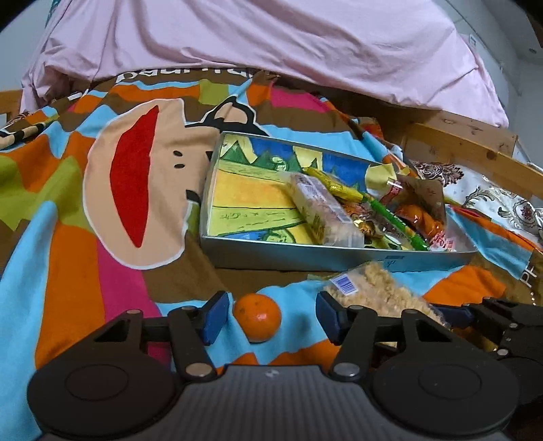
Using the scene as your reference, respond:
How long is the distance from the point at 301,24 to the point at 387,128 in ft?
1.47

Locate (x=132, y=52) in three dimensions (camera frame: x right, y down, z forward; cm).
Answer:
(-35.9, -46.7, 43.7)

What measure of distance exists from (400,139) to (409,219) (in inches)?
21.21

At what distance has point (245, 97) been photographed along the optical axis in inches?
17.42

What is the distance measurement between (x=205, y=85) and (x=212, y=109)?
3.32 inches

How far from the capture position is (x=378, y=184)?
0.42m

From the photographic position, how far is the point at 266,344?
15.4 centimetres

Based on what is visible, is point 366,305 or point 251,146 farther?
point 251,146

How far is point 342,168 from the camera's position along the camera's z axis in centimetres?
42.3

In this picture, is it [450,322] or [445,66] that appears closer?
[450,322]

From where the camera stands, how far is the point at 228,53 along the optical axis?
47.5cm

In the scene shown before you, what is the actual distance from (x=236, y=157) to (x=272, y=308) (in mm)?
284

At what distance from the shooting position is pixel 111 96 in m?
0.31

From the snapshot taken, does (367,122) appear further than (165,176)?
Yes

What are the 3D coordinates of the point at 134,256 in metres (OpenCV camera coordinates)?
(-0.108, 0.016, 0.174)

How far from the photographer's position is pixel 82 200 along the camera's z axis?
187 millimetres

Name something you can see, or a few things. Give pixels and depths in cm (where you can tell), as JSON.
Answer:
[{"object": "small tangerine", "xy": [258, 317], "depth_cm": 14.3}, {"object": "clear-wrapped bar", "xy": [322, 214]}, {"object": "pink sheet", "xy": [272, 41], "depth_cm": 48.8}, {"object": "flowered cloth", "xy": [492, 200]}]

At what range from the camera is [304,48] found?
0.50 m
